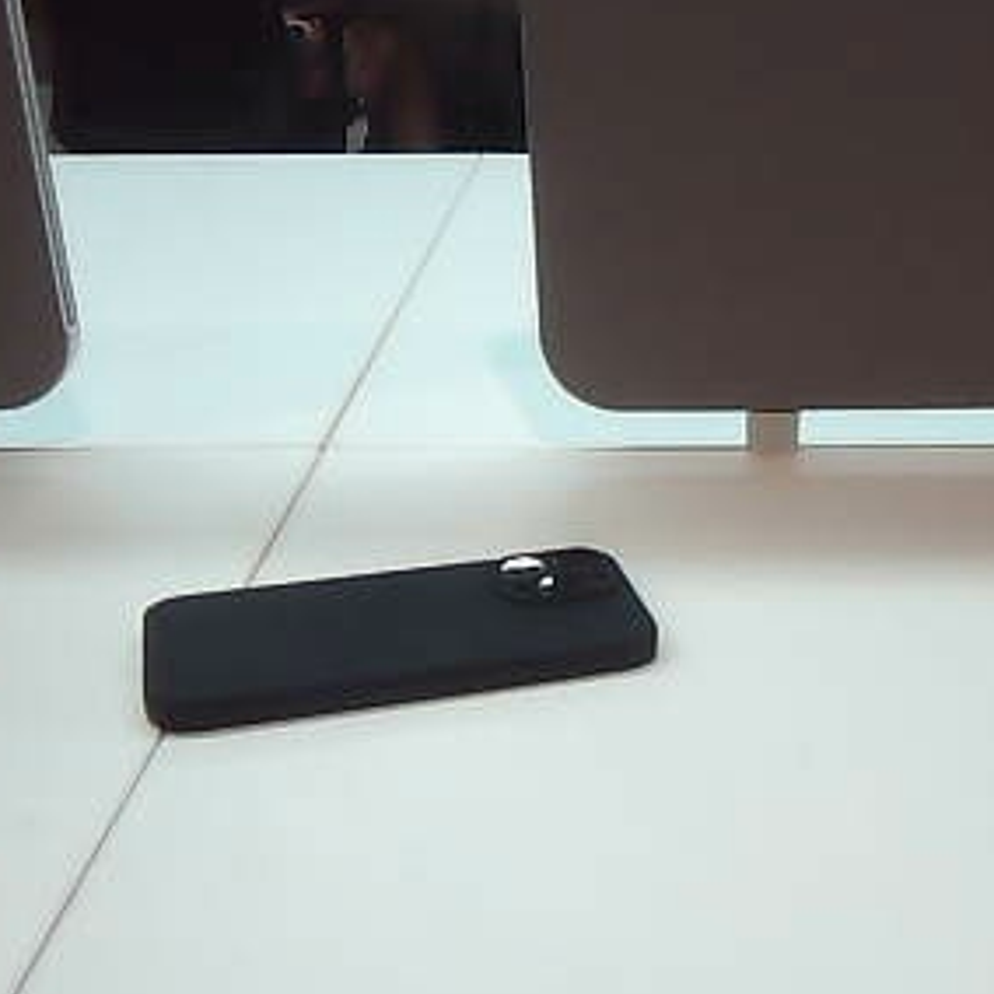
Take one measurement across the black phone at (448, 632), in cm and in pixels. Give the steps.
Actual span ≈ 16.1 cm
Edges: (144, 670), (644, 608)
Span in the image = sqrt((644 - 144)^2 + (670 - 608)^2) = 504 px
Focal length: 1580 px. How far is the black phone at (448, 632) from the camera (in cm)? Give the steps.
Distance from the camera = focal length * actual span / span in the image = 1580 * 16.1 / 504 = 50.5 cm
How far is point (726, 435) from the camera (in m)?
0.722
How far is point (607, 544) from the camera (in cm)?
61.5
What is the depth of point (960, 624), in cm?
55.1
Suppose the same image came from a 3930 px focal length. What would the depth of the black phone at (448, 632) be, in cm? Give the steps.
Distance from the camera = focal length * actual span / span in the image = 3930 * 16.1 / 504 = 125.5 cm
